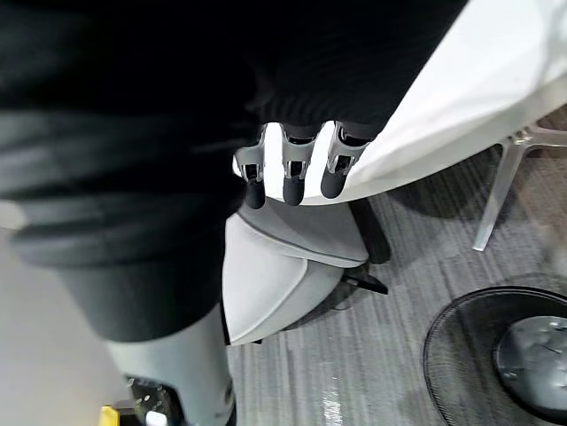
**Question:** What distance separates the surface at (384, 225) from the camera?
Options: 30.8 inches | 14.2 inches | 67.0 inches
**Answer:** 30.8 inches

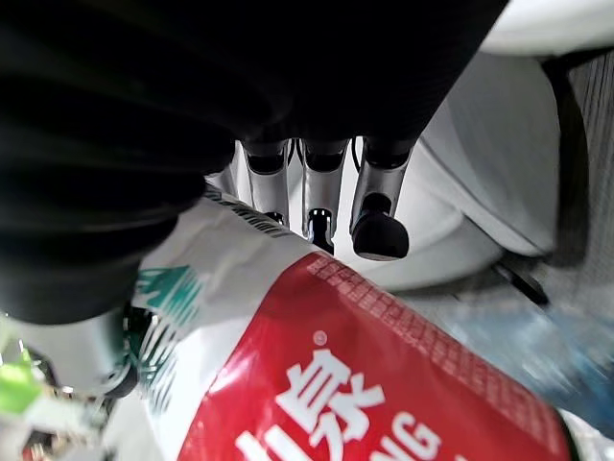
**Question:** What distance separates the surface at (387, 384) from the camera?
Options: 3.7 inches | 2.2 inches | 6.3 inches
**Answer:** 2.2 inches

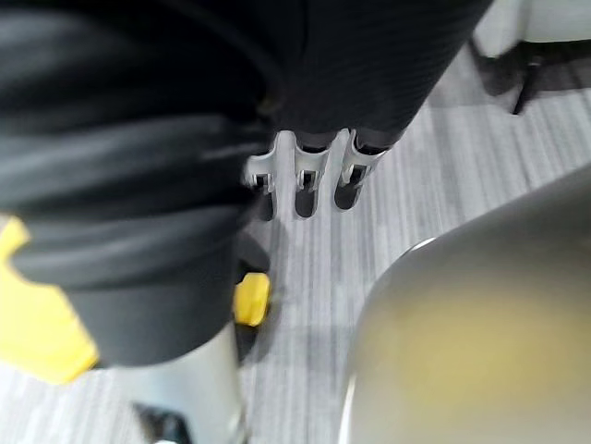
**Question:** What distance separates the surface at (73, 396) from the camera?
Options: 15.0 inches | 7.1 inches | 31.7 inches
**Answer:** 31.7 inches

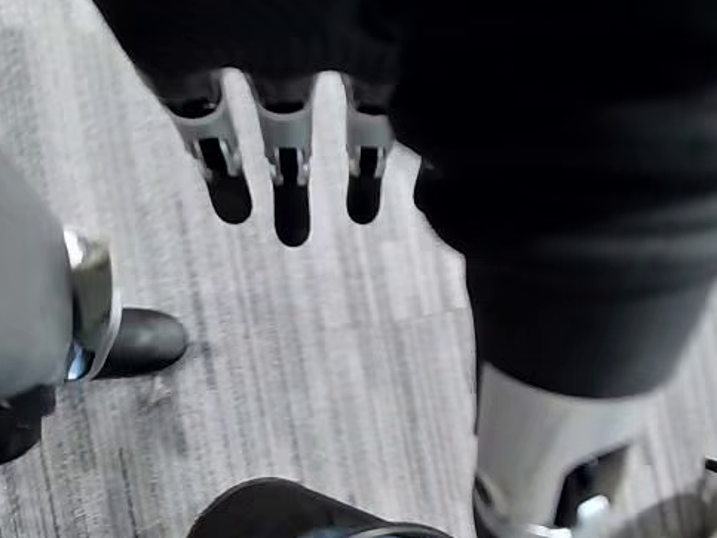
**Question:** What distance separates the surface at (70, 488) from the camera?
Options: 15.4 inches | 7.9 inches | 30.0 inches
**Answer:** 15.4 inches

